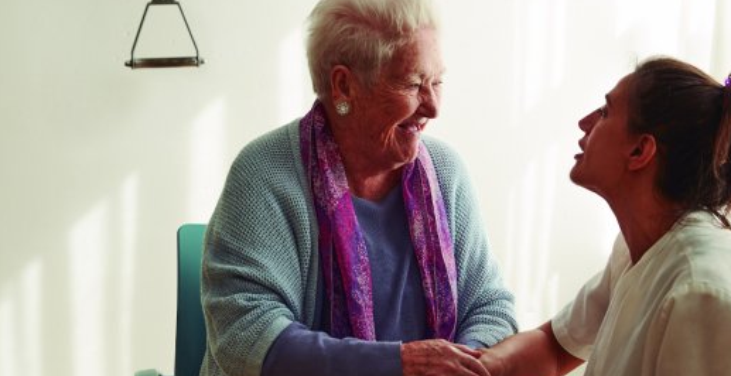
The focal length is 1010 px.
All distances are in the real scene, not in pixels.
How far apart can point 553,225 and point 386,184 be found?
1254mm

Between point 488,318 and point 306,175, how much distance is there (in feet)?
1.38

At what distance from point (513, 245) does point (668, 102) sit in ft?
4.87

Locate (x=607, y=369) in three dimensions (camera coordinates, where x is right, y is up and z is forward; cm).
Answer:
(37, -28, 155)

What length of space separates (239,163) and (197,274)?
301mm

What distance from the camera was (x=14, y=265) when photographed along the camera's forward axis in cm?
255

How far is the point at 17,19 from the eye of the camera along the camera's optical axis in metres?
2.47

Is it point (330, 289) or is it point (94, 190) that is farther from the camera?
point (94, 190)

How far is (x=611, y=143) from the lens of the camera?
156 cm

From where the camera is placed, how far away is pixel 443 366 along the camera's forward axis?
1624 mm

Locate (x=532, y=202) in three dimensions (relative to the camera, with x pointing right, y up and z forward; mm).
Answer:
(482, -43, 2948)

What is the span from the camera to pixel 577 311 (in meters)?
1.78

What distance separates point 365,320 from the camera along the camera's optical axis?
1.69 m

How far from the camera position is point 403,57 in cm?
172

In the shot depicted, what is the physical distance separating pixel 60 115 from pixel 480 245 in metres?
1.21

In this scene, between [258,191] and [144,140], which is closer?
[258,191]

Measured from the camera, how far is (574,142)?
295 cm

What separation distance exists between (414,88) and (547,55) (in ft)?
4.11

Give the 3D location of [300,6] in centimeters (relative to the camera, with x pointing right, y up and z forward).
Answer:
(-17, 48, 269)

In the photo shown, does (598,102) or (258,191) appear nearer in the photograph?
(258,191)

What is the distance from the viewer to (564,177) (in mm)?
2959
